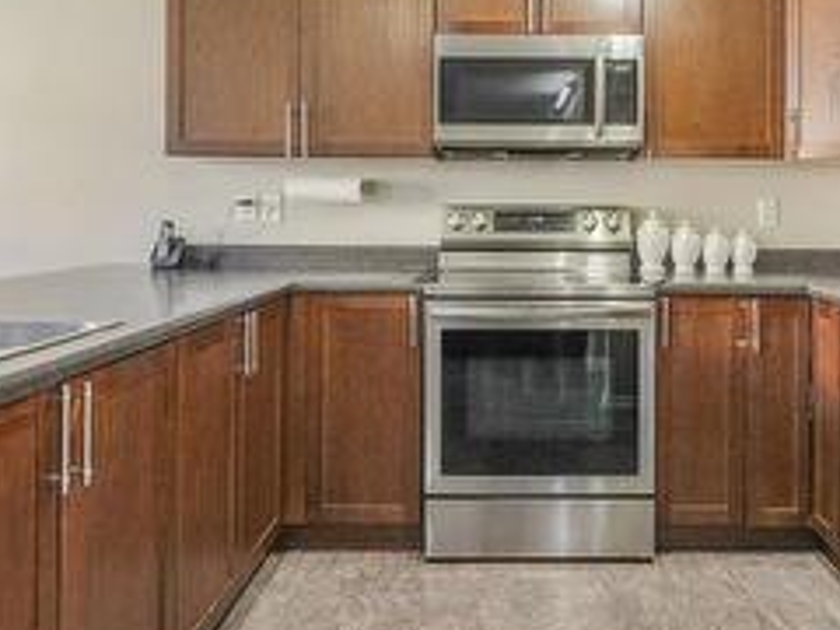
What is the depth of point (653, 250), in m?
3.45
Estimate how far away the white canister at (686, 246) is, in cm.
344.7
